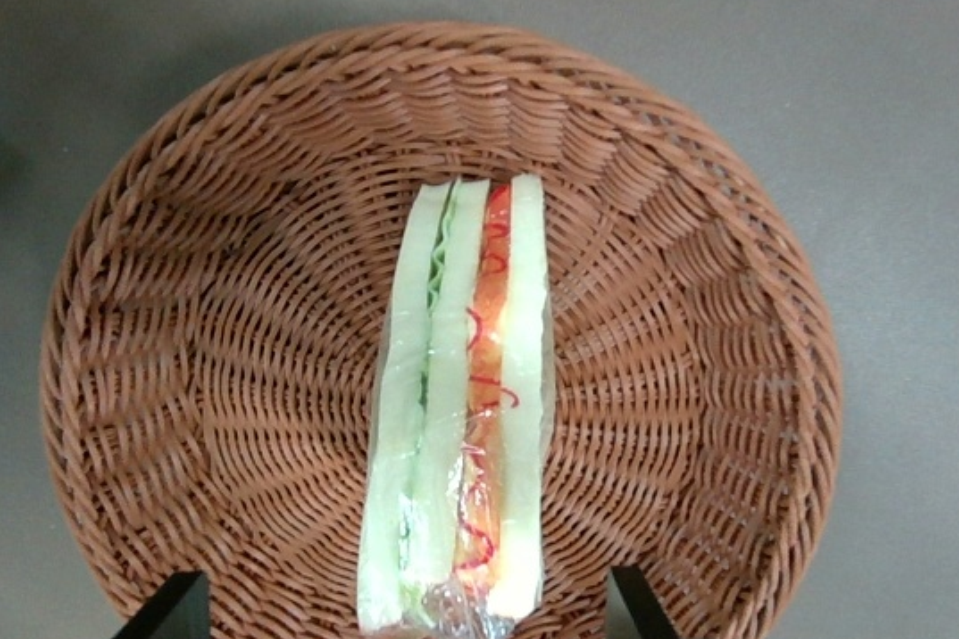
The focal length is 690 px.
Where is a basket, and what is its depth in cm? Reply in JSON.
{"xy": [197, 331], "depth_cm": 27.6}
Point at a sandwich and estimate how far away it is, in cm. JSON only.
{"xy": [461, 420], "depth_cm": 19.1}
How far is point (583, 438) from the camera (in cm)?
27.8
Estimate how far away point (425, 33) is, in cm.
22.0
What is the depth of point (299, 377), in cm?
27.9
